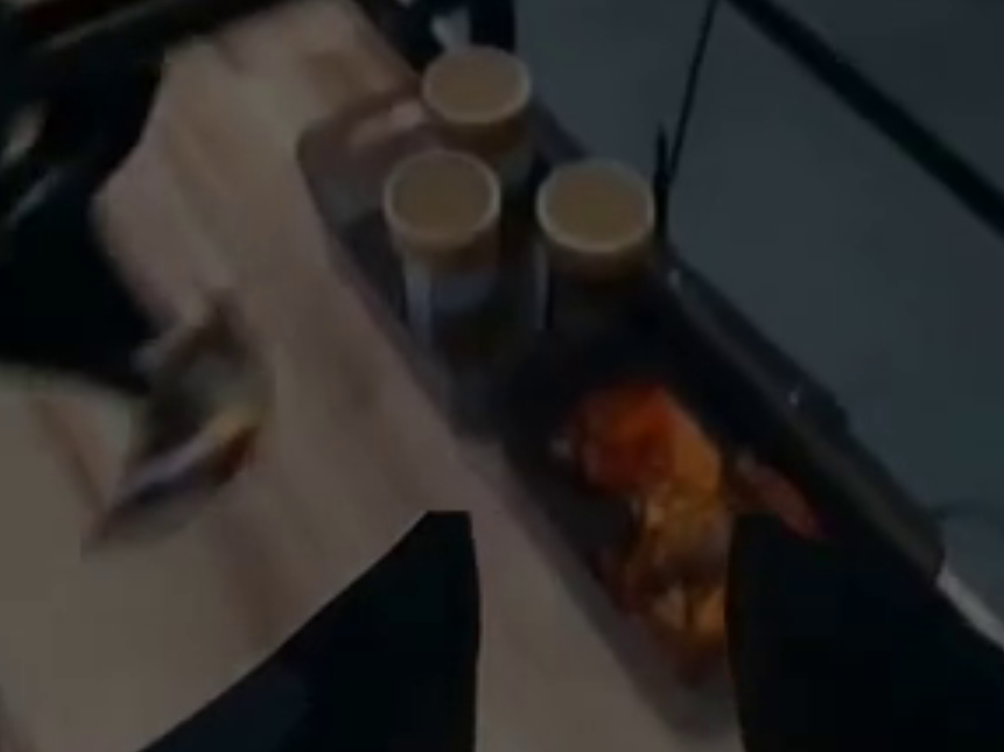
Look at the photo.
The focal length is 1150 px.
Prompt: In image coordinates, must the round tan lid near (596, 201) move up or down to reach the tan-lidded jar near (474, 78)?
Response: up

Prompt: Does the round tan lid come in narrower than 4 in?
Response: yes

